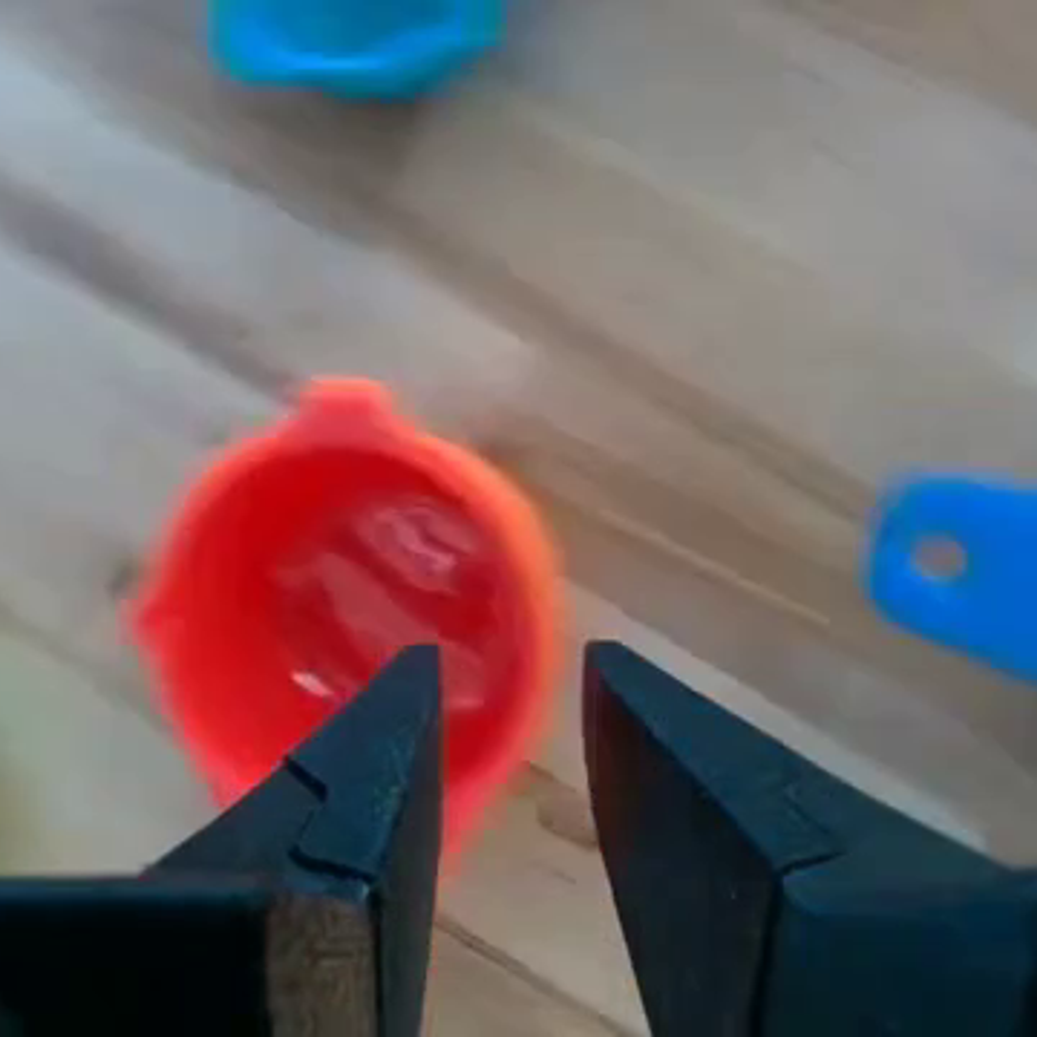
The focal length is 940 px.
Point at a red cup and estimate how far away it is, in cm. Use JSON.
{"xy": [352, 548], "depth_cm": 20.9}
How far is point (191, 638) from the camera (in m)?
0.193
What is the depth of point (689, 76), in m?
0.208
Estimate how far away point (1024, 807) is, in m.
0.205
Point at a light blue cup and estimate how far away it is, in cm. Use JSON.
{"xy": [367, 67], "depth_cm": 19.3}
